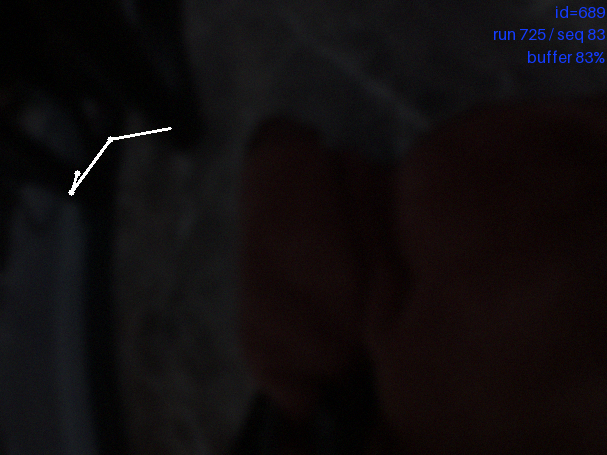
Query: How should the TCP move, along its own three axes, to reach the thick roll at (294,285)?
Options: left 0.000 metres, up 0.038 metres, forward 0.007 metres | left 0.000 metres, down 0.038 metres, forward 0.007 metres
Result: left 0.000 metres, up 0.038 metres, forward 0.007 metres
